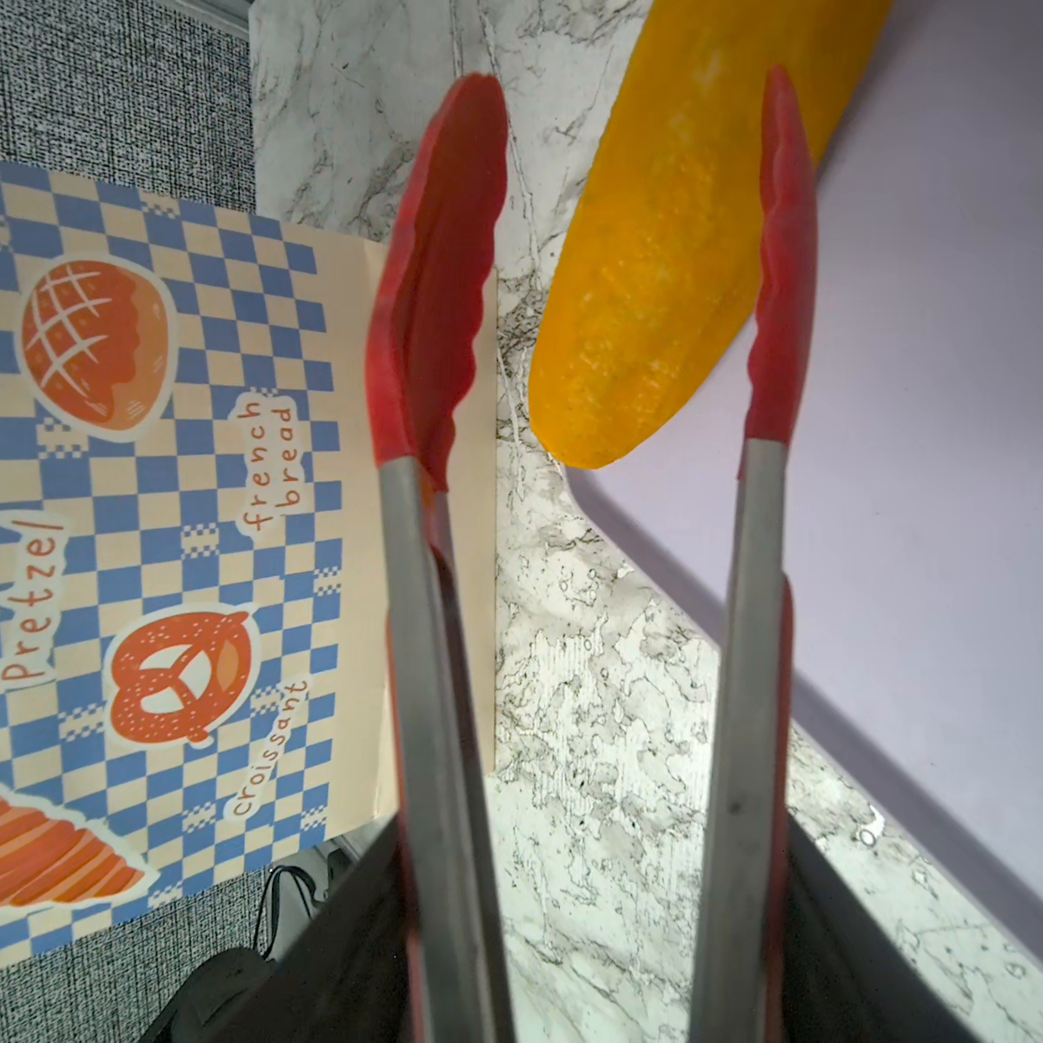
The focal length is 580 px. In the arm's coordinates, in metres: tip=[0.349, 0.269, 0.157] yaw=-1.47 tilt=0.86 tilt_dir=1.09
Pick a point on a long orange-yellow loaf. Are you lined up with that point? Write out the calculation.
Long orange-yellow loaf: at (657, 273)
Where the gripper would land, going straight down: (878, 648)
Gap right in the image ~ -0.052 m
Gap up in the image ~ 0.115 m
Image right, in the arm's axes = (cos(yaw), sin(yaw)) = (cos(-1.47), sin(-1.47)) = (0.101, -0.995)
Image up, in the arm's axes = (-sin(yaw), cos(yaw)) = (0.995, 0.101)
Move = gap right * image right + gap up * image up = -0.052 * (0.101, -0.995) + 0.115 * (0.995, 0.101) = (0.109, 0.063) m
Target = tip + move = (0.349, 0.269) + (0.109, 0.063) = (0.458, 0.332) m
Length of the move = sqrt(0.109**2 + 0.063**2) = 0.126 m
Lined up (within 0.02 m)? 0.126 >= 0.02, so no
